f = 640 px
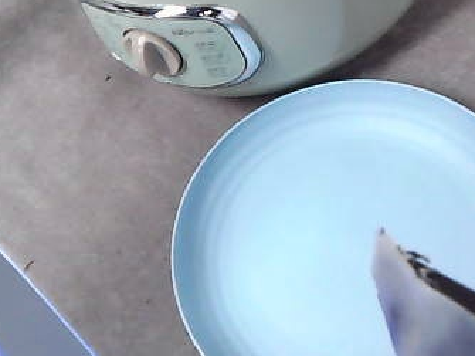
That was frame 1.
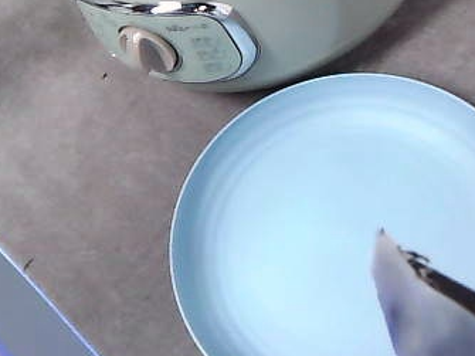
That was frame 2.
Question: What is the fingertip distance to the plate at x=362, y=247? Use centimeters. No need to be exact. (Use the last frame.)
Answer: 25

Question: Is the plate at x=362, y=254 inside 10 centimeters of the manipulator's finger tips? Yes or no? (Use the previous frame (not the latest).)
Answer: no

